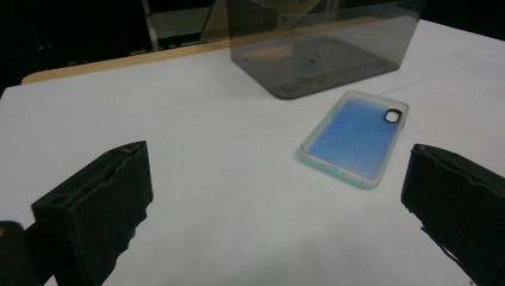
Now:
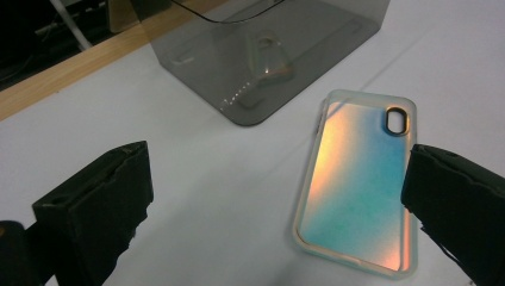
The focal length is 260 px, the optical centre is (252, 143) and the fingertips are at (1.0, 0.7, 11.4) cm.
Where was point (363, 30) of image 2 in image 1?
[385, 67]
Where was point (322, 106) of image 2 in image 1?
[339, 99]
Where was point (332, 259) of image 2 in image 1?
[322, 169]
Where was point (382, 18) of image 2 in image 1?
[400, 63]
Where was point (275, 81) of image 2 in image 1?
[310, 81]
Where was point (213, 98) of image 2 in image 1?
[264, 81]
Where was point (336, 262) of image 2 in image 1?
[325, 172]
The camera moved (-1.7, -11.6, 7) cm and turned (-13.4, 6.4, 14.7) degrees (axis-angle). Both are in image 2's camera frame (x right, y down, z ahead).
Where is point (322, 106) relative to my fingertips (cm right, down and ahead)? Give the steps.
Match in image 1: (339, 99)
Lens distortion: small
Corrected for the turn = (339, 99) rotated by (13.4, -6.4, -14.7) degrees = (291, 17)
Parallax in y = 17 - 106 = -89 px
Pixels from centre = 17 - 143 = -126 px
Depth = (focal length * move down - pixels from centre * move ahead) / parallax = (260 * (-11.6) - (-126) * 7) / (-89) = (-3016 - (-882)) / (-89) = -2134 / (-89) = 24.0 cm
Right of the camera = (x - centre x) * depth / focal length = (322 - 252) * 24.0 / 260 = 6.5 cm
Down from the camera = (y - centre y) * depth / focal length = (106 - 143) * 24.0 / 260 = -3.4 cm
Offset = (right, down, depth) - fingertips = (6.5, -3.4, 24.0) - (1.0, 0.7, 11.4) = (5.5, -4.1, 12.6) cm
Between the fingers? no
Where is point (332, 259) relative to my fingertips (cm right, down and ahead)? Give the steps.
Match in image 1: (322, 169)
Lens distortion: small
Corrected for the turn = (322, 169) rotated by (13.4, -6.4, -14.7) degrees = (289, 94)
Parallax in y = 94 - 259 = -165 px
Pixels from centre = 94 - 143 = -49 px
Depth = (focal length * move down - pixels from centre * move ahead) / parallax = (260 * (-11.6) - (-49) * 7) / (-165) = (-3016 - (-343)) / (-165) = -2673 / (-165) = 16.2 cm
Right of the camera = (x - centre x) * depth / focal length = (332 - 252) * 16.2 / 260 = 5.0 cm
Down from the camera = (y - centre y) * depth / focal length = (259 - 143) * 16.2 / 260 = 7.2 cm
Offset = (right, down, depth) - fingertips = (5.0, 7.2, 16.2) - (1.0, 0.7, 11.4) = (4.0, 6.5, 4.8) cm
Between the fingers? no
